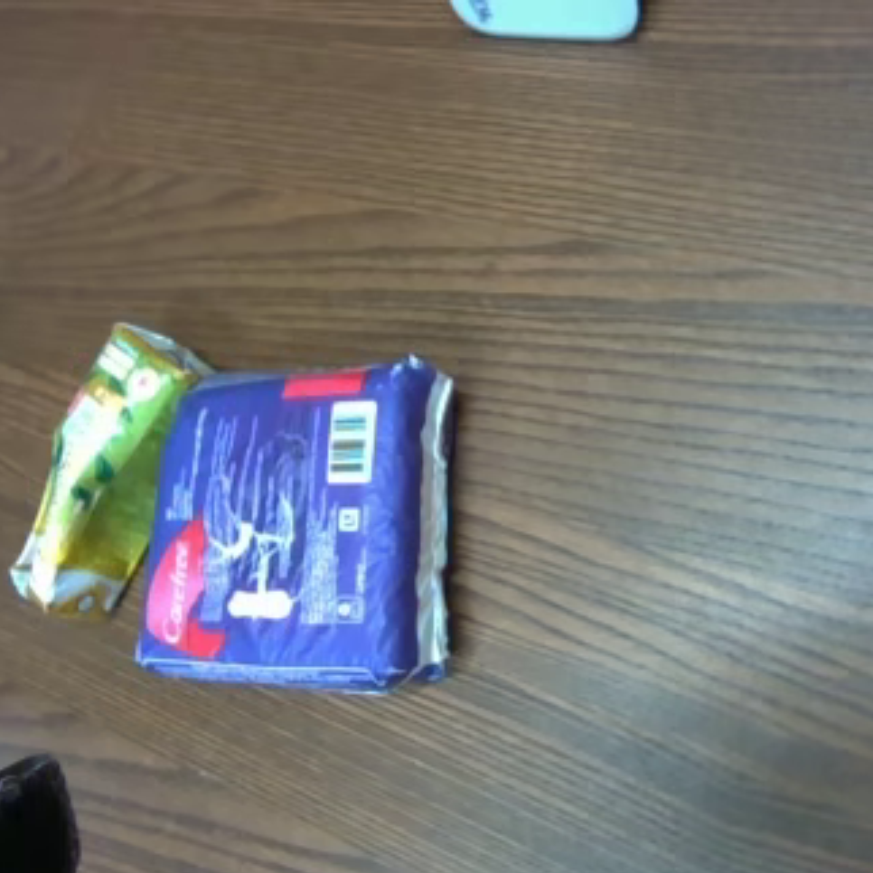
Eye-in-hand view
Is the barcode @ (x=353, y=416) leftward or rightward of the gripper?
Left.

Is the blue-purple packet @ (x=299, y=524) leftward or rightward of the gripper?
Left.

How far forward of the tool tip is the barcode @ (x=353, y=416), along the tool axis?
Approximately 25.1 cm.

Need depth of the blue-purple packet @ (x=299, y=524) from the camera.
Approximately 34.2 cm.

